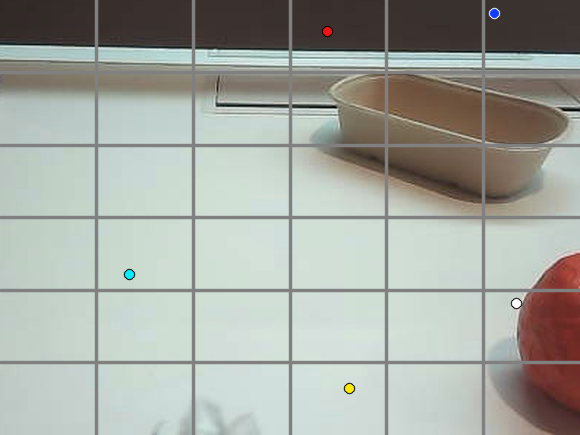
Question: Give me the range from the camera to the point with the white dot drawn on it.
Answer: 0.396 m

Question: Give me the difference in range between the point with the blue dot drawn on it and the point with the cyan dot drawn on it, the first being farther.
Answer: 0.349 m

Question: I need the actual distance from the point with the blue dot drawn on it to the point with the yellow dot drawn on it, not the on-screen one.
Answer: 0.555 m

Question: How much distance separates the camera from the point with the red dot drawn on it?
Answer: 0.749 m

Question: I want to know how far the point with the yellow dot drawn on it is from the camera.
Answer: 0.327 m

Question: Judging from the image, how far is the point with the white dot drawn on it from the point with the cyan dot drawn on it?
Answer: 0.228 m

